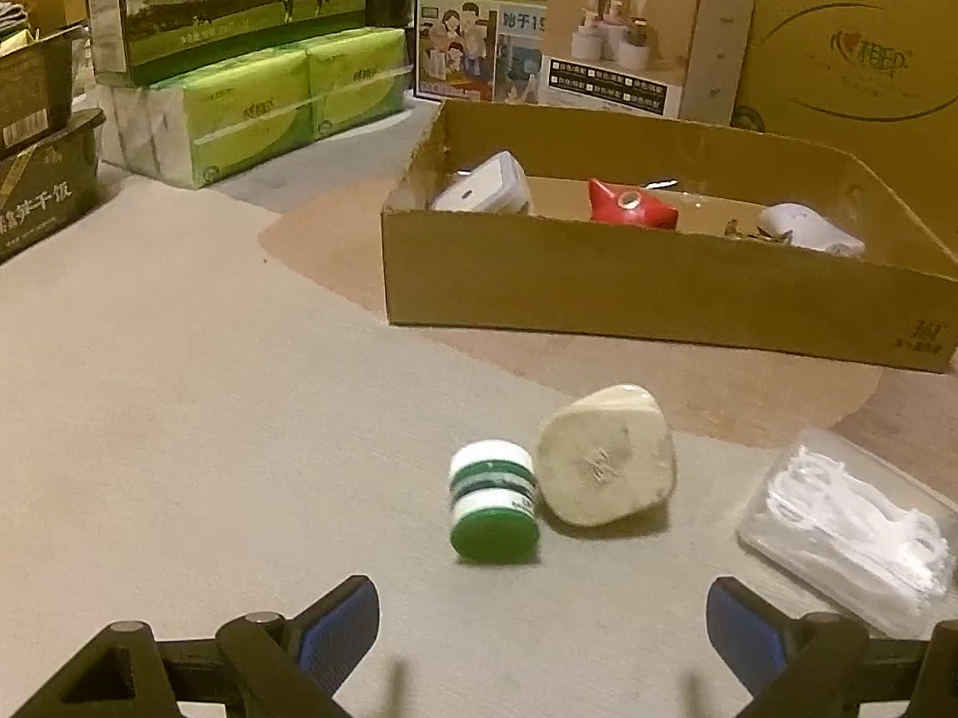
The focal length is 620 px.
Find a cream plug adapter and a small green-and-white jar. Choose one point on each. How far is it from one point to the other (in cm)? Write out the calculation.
Cream plug adapter: pixel (607, 456), depth ≈ 21.7 cm
Small green-and-white jar: pixel (492, 501), depth ≈ 20.3 cm
Gap across the image ≈ 4.2 cm
Depth gap = 21.7 - 20.3 = 1.4 cm
Distance = sqrt(gap across the image^2 + depth gap^2) = sqrt(4.2^2 + 1.4^2) = 4.4 cm
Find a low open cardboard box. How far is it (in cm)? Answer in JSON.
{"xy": [668, 291], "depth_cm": 29.6}
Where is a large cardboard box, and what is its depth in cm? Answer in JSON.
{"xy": [919, 65], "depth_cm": 38.8}
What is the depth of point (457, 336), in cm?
31.0
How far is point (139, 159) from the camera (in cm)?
45.3
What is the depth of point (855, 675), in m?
0.08
